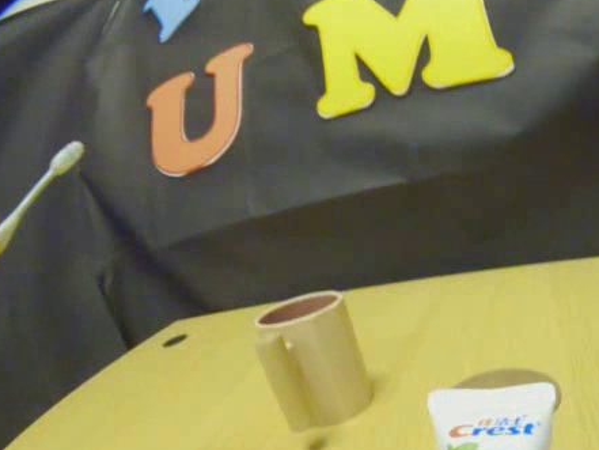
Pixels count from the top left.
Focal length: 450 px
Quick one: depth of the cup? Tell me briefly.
0.307 m.
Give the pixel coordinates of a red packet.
I can't spot any red packet.
